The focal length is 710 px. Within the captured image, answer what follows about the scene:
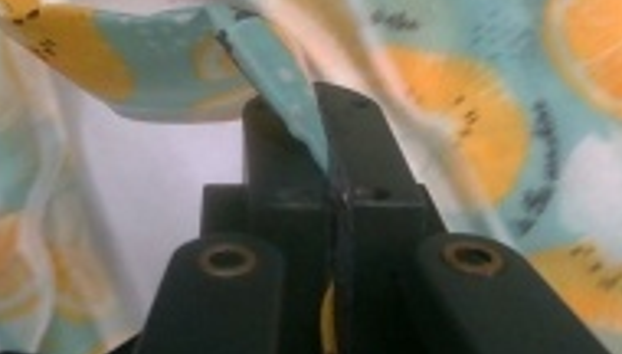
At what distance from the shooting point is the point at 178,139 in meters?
0.183

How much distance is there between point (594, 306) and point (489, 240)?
0.307 ft

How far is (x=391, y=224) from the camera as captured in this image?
83 millimetres

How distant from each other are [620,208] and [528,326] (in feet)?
0.382

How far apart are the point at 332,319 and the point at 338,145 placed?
22mm

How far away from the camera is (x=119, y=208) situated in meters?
0.177

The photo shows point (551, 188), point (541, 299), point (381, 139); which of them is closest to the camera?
point (541, 299)

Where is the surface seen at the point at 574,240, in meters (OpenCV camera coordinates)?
(0.059, 0.014, 0.168)

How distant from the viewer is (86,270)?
17.0 cm

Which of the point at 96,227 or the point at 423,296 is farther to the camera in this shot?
the point at 96,227

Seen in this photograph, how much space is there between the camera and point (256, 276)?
73mm

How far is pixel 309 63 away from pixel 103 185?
62mm

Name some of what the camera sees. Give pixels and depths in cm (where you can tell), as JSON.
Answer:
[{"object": "cloth", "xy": [319, 132], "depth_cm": 9.9}, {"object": "little", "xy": [155, 21]}]

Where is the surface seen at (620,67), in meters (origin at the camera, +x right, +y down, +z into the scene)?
(0.077, -0.028, 0.185)

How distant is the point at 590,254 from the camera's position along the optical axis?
0.548 feet

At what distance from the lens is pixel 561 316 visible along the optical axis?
6.9 centimetres

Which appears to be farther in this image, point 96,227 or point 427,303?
point 96,227

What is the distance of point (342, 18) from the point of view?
192 mm
